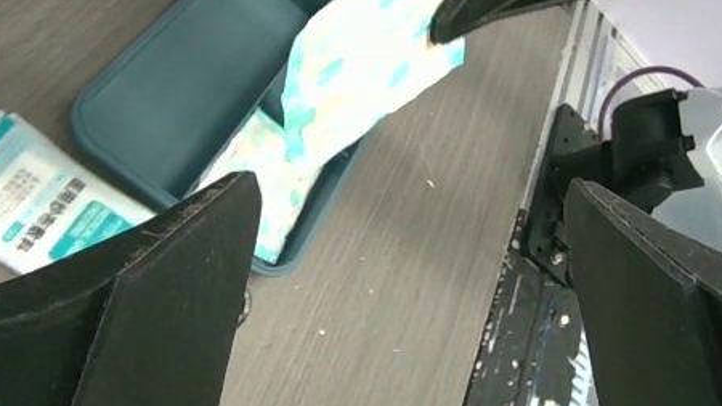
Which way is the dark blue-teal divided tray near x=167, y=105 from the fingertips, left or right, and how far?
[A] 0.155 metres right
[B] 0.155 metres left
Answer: B
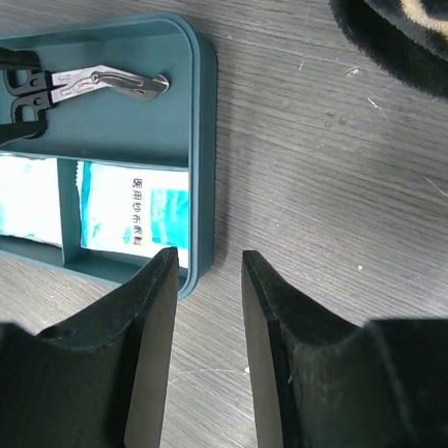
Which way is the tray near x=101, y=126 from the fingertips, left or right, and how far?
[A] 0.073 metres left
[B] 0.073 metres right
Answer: A
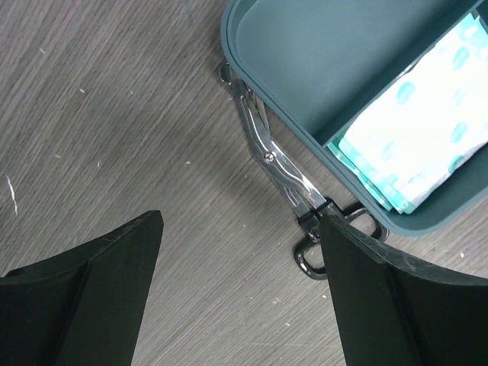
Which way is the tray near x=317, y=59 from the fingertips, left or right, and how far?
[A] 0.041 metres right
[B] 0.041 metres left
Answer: A
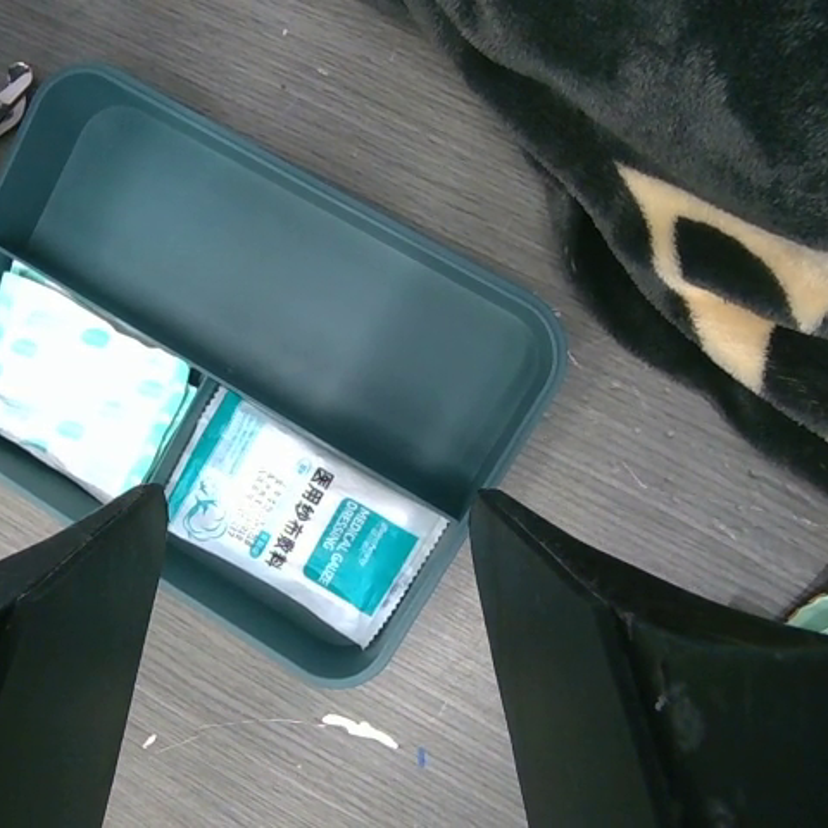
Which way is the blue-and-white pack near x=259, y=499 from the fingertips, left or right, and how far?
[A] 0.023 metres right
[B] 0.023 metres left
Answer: B
